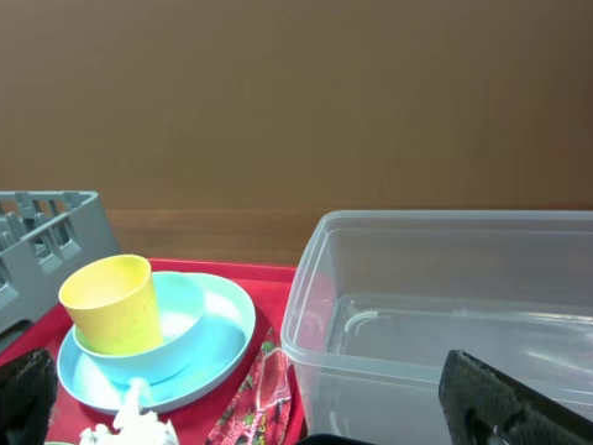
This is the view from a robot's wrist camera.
TCP vertical move in camera frame for the white tissue at x=131, y=419: down
end effector lateral offset to the white tissue at x=131, y=419 (cm; use signs: + is right): -8.2
the red wrapper at x=255, y=402 lateral offset (cm; use signs: + is right): +0.4
the light blue plate at x=221, y=352 lateral displacement (cm; use signs: + is right): -2.5
